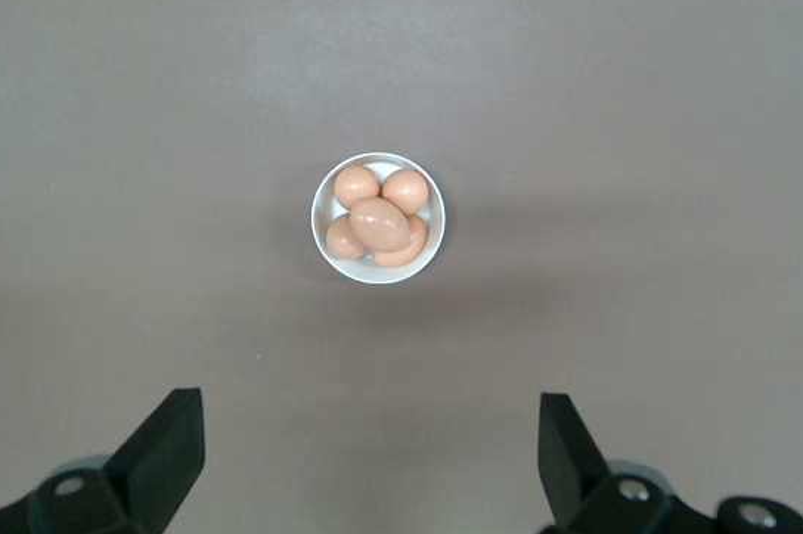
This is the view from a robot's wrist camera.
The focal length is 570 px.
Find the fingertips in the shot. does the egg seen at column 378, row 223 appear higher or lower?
higher
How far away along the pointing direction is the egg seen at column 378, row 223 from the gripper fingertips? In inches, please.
12.6 inches
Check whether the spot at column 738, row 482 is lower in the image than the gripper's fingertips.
yes
